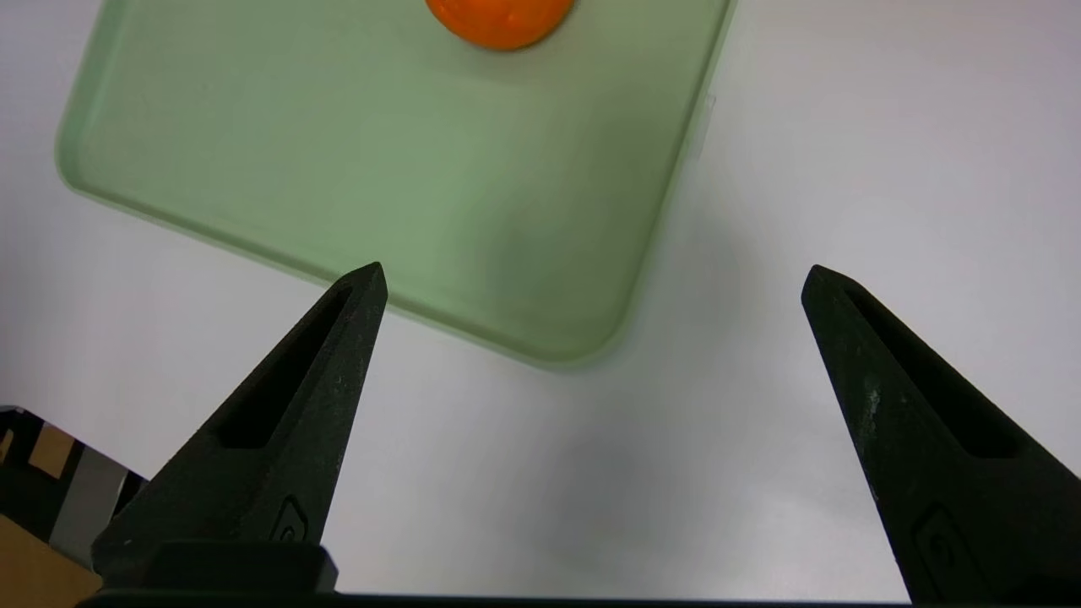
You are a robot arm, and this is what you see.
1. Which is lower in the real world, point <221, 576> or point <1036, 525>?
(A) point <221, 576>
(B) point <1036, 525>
(B) point <1036, 525>
